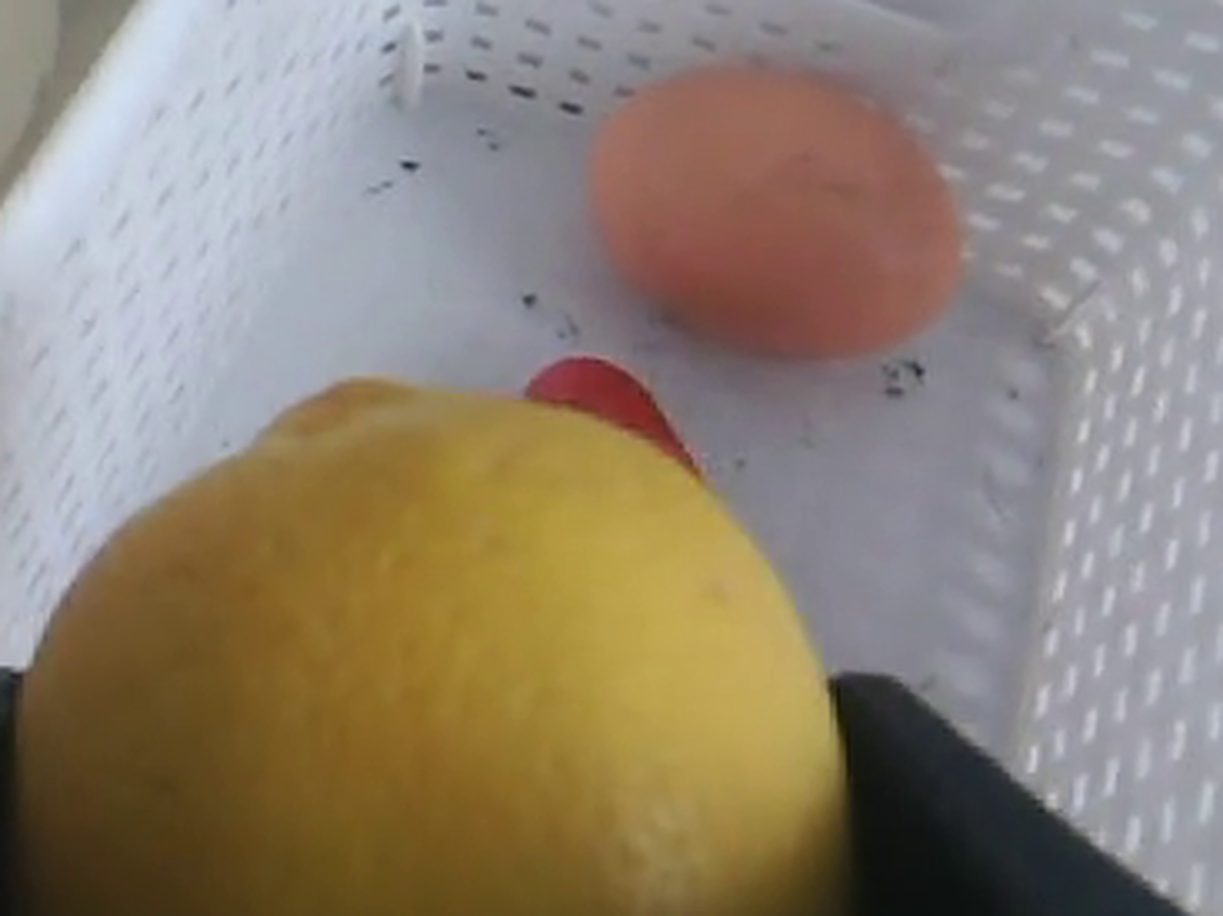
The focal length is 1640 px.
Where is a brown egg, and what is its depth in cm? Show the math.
Position in the image: (774, 208)
Endpoints: (594, 211), (954, 211)
Size in pixels = 954 − 594 = 360 px
True size ≈ 5.4 cm
Distance from the camera = focal length × true size / size in pixels = 1640 × 5.4 / 360 = 24.6 cm
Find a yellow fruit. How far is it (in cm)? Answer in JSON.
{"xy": [434, 784], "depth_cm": 8.4}
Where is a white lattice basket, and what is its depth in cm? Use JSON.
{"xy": [1138, 514], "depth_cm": 22.6}
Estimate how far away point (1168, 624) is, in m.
0.205
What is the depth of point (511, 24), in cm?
26.9
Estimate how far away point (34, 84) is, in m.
0.265
